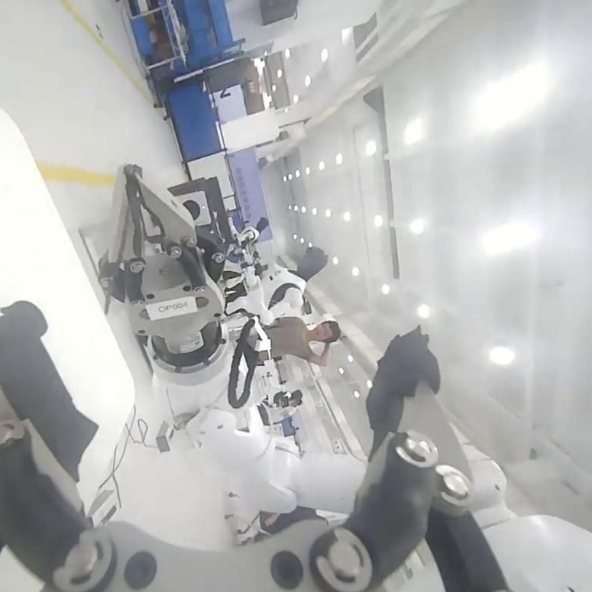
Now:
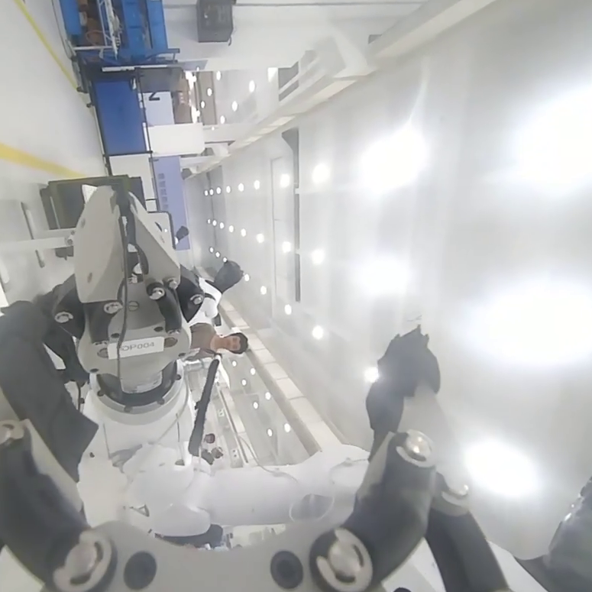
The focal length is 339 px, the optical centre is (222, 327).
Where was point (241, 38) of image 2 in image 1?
[308, 7]
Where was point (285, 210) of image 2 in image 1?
[374, 181]
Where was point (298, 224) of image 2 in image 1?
[390, 194]
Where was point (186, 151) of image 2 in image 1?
[260, 140]
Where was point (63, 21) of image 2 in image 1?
[136, 45]
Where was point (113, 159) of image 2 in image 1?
[191, 164]
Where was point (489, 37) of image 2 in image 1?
out of view
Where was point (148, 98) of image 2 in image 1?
[219, 96]
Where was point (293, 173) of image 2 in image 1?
[380, 138]
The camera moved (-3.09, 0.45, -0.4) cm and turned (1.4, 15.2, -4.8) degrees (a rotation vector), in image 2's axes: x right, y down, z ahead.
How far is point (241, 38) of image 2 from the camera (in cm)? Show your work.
In image 1: (308, 7)
Lens distortion: small
With the camera's turn undone = (308, 7) rotated by (-1.4, -15.2, 4.8) degrees = (240, 39)
Disparity in x = 240 − 241 = -1 px, too small to triangulate
Depth ≈ 495.4 cm
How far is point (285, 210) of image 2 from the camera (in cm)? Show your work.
In image 1: (374, 181)
Lens distortion: small
With the camera's turn undone = (374, 181) rotated by (-1.4, -15.2, 4.8) degrees = (285, 210)
Disparity in x = 285 − 285 = 0 px, too small to triangulate
Depth ≈ 675.0 cm
